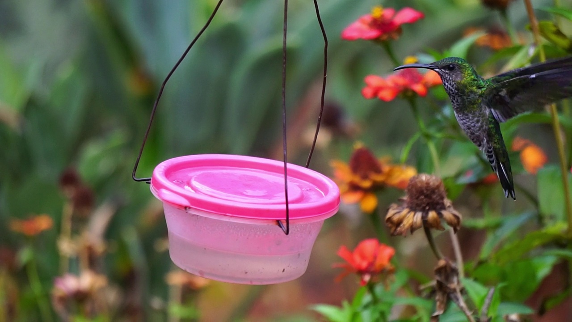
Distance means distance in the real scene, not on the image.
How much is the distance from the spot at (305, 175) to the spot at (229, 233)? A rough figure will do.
9 centimetres
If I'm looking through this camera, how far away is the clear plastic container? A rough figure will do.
45 centimetres
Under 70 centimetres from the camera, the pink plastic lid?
yes
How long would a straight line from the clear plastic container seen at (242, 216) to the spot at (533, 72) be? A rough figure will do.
19 centimetres
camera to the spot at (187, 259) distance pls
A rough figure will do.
49 centimetres
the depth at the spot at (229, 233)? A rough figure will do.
47 centimetres
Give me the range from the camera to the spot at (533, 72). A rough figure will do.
51 centimetres
